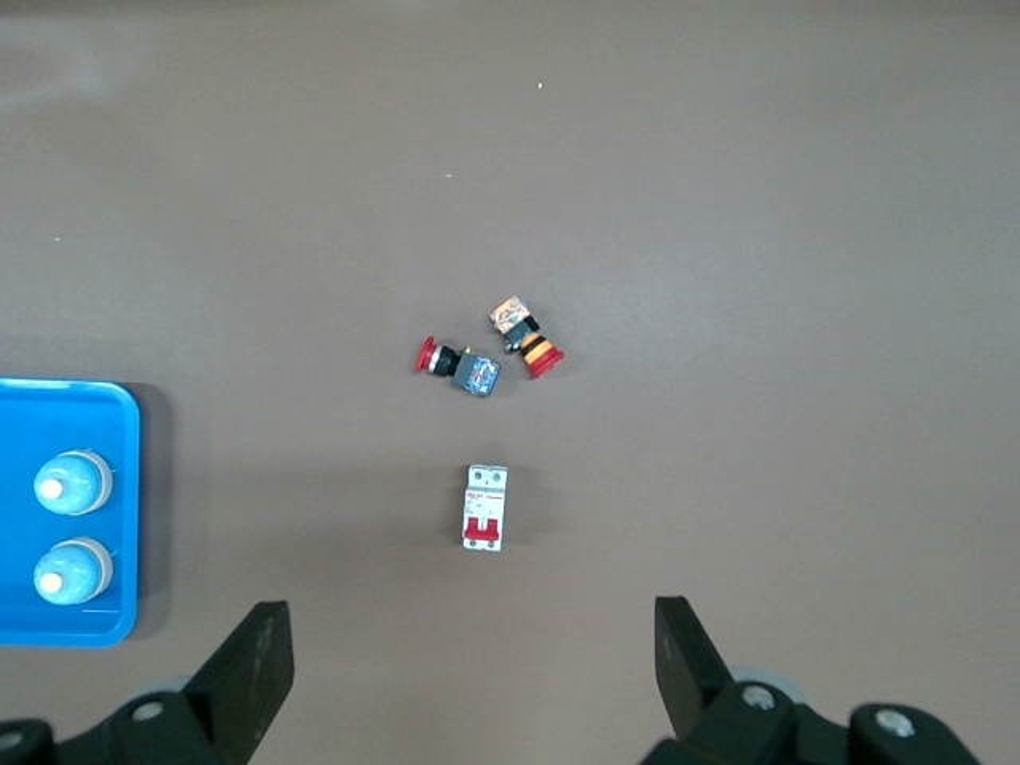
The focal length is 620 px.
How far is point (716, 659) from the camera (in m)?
0.119
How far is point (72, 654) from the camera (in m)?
0.633
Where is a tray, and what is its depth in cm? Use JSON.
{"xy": [34, 421], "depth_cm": 62.4}
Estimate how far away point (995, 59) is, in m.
0.605
